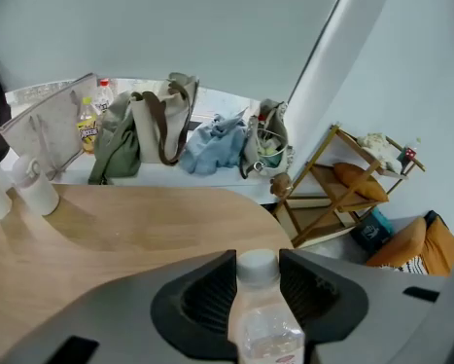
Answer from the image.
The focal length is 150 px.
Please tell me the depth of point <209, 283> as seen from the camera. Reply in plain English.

The camera sees point <209, 283> at a depth of 2.7 inches.

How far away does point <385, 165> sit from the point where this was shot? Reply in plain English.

Seen from the camera, point <385, 165> lies at a depth of 14.3 inches.

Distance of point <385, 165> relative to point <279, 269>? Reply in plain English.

Point <279, 269> and point <385, 165> are 25.1 inches apart.

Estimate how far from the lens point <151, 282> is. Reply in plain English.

The range from the camera to point <151, 282> is 2.3 inches.

